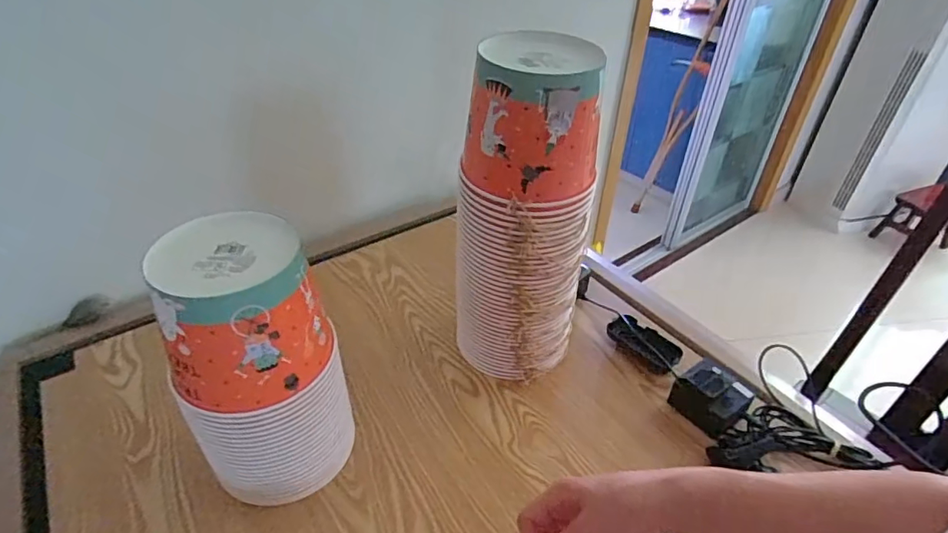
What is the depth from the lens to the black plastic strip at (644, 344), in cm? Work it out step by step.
Edge pixels: (610, 321), (674, 365)
Real size across the view ~ 11.5 cm
Apparent size = sqrt((674 - 610)**2 + (365 - 321)**2) = 78 px
Focal length ~ 520 px
Depth = focal length * real size / apparent size = 520 * 11.5 / 78 = 76.7 cm
